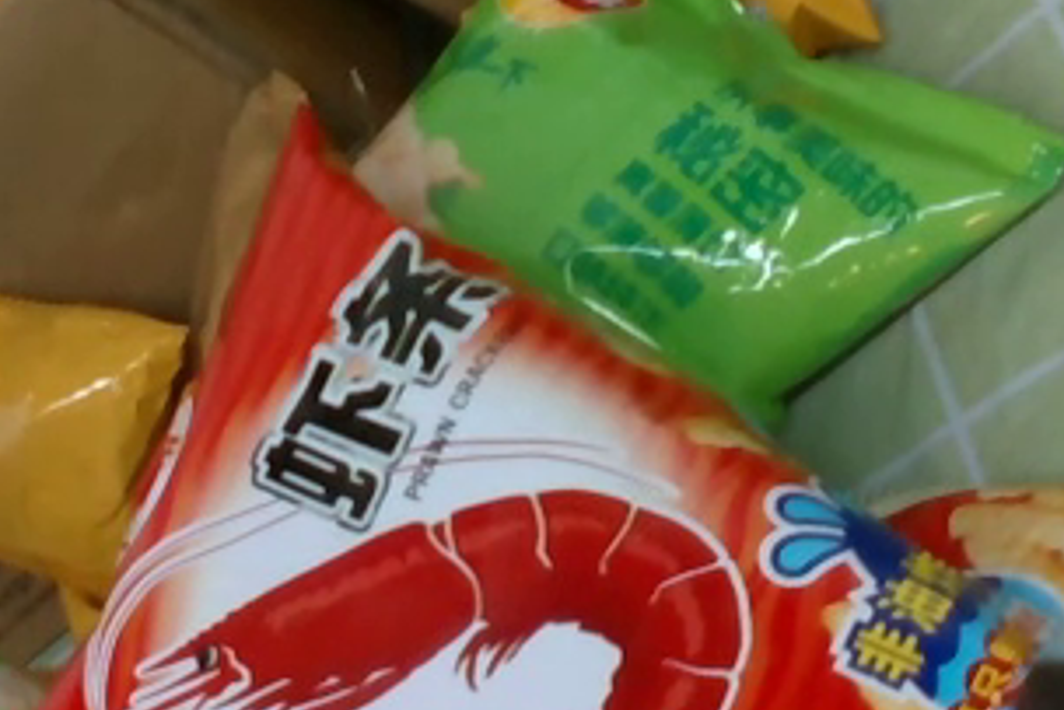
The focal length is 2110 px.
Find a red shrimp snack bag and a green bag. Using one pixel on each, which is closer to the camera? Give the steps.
Red shrimp snack bag: pixel (484, 648), depth ≈ 33.7 cm
Green bag: pixel (733, 201), depth ≈ 41.3 cm
Comparison: 33.7 < 41.3
Closer to the camera: red shrimp snack bag
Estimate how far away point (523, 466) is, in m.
0.350
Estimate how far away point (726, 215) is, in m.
0.413
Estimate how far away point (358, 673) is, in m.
0.345
